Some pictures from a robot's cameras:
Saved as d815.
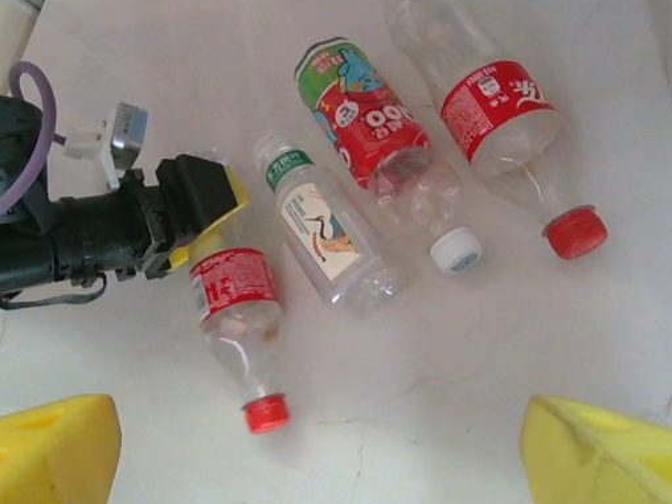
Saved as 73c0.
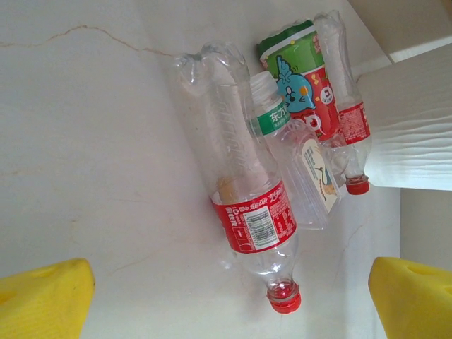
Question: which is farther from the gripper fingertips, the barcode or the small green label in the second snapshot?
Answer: small green label

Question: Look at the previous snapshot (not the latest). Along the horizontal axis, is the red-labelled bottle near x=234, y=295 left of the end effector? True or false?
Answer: true

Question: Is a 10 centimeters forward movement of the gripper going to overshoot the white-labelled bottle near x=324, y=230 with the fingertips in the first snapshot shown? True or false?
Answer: false

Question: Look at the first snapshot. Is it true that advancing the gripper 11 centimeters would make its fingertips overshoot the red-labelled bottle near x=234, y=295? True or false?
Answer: false

